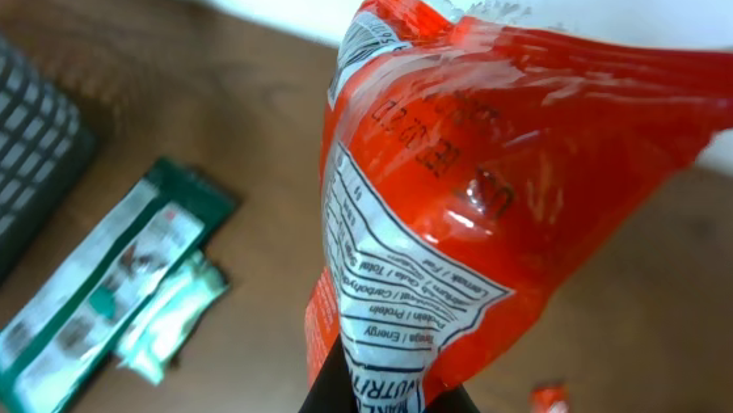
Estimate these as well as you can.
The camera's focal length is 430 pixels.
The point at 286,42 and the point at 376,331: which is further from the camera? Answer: the point at 286,42
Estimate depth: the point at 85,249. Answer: around 49.8 centimeters
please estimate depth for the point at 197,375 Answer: around 45.2 centimeters
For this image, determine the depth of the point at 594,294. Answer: around 44.0 centimeters
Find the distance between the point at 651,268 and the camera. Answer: around 44.3 centimeters
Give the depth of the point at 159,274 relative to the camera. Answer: around 46.0 centimeters
